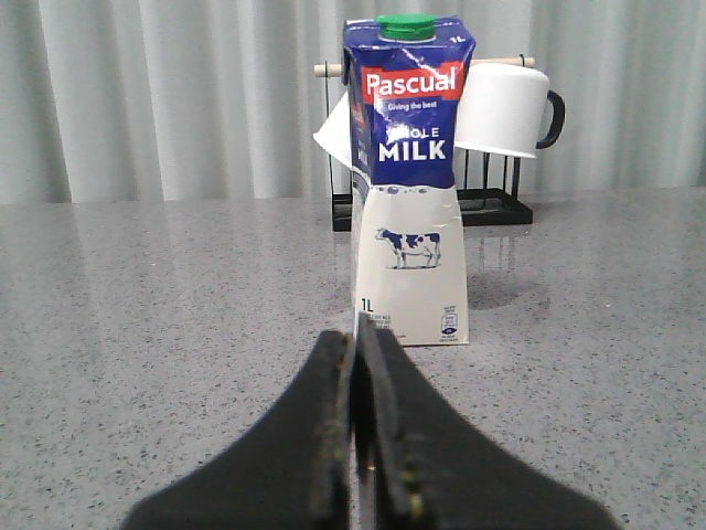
Find the depth of the spot at (440, 160). [centimeters] Digits only. -> 30.0
Find the depth of the spot at (154, 253). [centimeters] Digits only. -> 56.1
Find the depth of the spot at (670, 305). [centimeters] Digits only. -> 40.3
Find the depth of the spot at (99, 88). [centimeters] Digits only. -> 75.5
Find the depth of the spot at (68, 363). [centimeters] Digits only. -> 34.9
Find the depth of the spot at (608, 244). [centimeters] Digits only. -> 54.1
